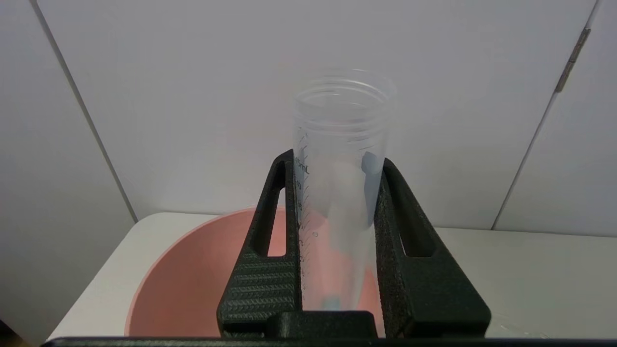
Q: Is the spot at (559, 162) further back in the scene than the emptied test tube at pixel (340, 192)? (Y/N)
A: Y.
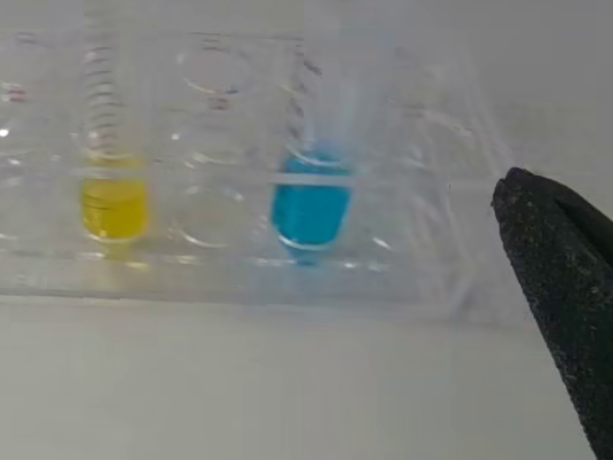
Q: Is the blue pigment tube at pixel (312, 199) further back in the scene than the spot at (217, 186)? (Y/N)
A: N.
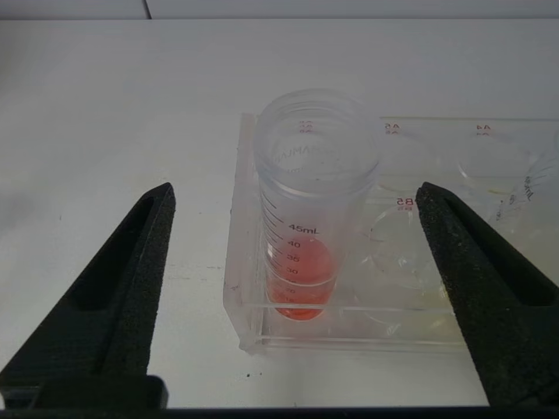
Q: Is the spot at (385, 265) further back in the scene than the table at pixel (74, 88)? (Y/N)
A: N.
